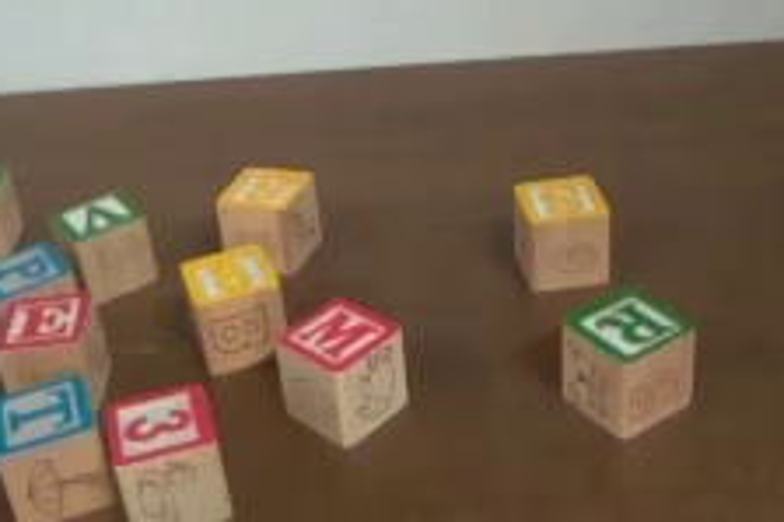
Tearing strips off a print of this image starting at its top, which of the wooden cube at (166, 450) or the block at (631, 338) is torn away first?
The block
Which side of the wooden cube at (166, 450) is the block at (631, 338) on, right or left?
Right
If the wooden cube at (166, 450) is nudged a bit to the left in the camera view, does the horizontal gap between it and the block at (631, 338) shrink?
No
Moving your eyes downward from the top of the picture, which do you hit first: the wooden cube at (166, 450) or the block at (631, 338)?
The block
